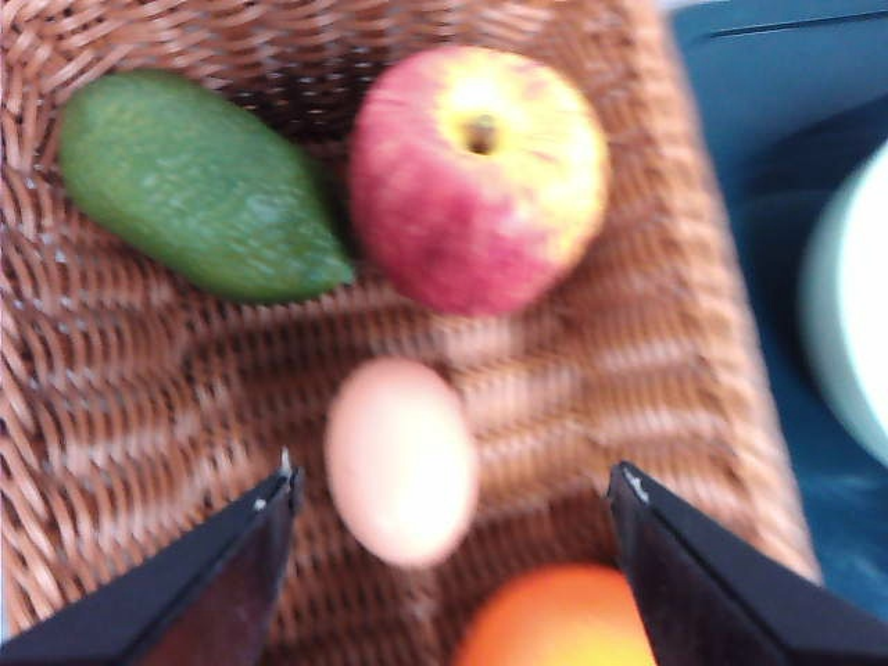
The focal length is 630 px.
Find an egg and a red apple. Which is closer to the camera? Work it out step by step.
Egg: pixel (398, 450), depth ≈ 17.6 cm
Red apple: pixel (479, 165), depth ≈ 15.2 cm
Compare the depths: 15.2 < 17.6
Closer: red apple
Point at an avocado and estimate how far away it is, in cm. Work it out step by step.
Position in the image: (176, 169)
Edges: (165, 262), (255, 117)
Size in pixels = √((255 − 165)² + (262 − 117)²) = 171 px
Physical size ≈ 4.6 cm
Distance = focal length × physical size / size in pixels = 630 × 4.6 / 171 = 16.9 cm
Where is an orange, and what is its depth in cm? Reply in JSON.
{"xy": [572, 613], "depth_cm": 16.7}
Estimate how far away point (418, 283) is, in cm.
17.2
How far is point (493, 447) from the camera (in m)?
0.217
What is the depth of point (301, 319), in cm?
21.4
